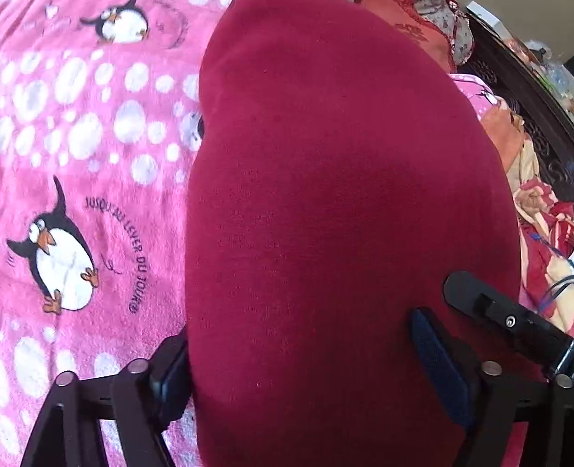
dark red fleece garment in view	yes
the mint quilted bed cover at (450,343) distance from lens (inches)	no mint quilted bed cover in view
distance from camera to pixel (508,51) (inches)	28.5
